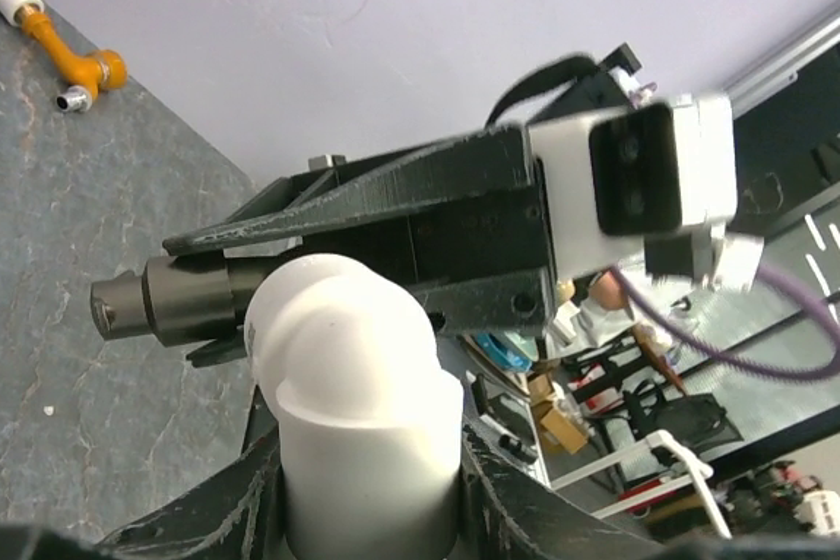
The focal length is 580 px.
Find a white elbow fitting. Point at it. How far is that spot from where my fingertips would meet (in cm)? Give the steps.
Where the fingertips would meet: pixel (374, 416), depth ≈ 14.9 cm
White elbow fitting: pixel (342, 415), depth ≈ 9.5 cm
Ahead = object depth − fingertip depth = 9.5 − 14.9 = -5.4 cm
Right of the fingertips ≈ -0.5 cm
Down from the fingertips ≈ -0.7 cm
Distance = √(ahead² + right² + down²) = √((-5.4)² + (-0.5)² + (-0.7)²) = 5.5 cm
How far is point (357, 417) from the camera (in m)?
0.094
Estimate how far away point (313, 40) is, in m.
0.694
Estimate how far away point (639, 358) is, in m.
3.730
